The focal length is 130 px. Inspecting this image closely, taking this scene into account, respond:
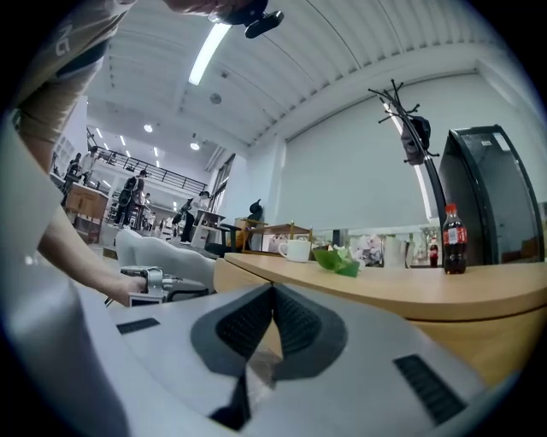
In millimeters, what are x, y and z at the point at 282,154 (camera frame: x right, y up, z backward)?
(135, 1205, -2275)

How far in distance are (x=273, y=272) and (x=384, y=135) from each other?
1760mm

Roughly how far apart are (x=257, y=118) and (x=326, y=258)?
2.973 meters

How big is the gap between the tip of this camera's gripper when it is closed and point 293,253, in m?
0.428

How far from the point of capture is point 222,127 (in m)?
2.526

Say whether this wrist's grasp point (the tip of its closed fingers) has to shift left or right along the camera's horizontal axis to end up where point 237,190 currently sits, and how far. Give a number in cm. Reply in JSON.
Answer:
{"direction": "left", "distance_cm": 92.1}

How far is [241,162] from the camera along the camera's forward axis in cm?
348.1

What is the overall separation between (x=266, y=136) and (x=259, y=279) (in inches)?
119.39

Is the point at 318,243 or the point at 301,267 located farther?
the point at 318,243

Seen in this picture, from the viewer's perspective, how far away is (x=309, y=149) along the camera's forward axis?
6.057 ft

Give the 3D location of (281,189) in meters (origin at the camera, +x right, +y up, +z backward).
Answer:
(0.105, 0.493, -2.086)

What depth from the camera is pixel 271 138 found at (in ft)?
8.202

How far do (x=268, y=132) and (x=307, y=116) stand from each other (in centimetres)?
92.2

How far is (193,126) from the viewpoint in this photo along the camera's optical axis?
220.4 cm

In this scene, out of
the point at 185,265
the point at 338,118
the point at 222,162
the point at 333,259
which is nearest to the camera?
the point at 333,259

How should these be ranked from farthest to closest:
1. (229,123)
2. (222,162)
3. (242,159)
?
(222,162) → (242,159) → (229,123)

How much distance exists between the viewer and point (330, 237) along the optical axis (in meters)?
1.280

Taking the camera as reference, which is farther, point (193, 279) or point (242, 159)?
point (242, 159)

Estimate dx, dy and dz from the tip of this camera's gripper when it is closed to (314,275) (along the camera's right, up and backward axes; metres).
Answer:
(0.081, -0.053, -0.119)

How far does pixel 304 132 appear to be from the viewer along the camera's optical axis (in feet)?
6.774

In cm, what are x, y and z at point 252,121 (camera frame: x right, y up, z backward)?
(-48.5, 208.5, -235.7)

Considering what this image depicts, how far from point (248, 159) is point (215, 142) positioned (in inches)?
35.49

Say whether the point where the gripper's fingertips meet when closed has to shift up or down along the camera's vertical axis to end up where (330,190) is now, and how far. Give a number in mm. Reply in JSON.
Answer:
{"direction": "up", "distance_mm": 379}

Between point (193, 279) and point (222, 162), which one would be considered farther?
point (222, 162)

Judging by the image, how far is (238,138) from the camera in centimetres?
286.7

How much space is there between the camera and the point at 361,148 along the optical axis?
3.974 feet

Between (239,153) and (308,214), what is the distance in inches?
99.19
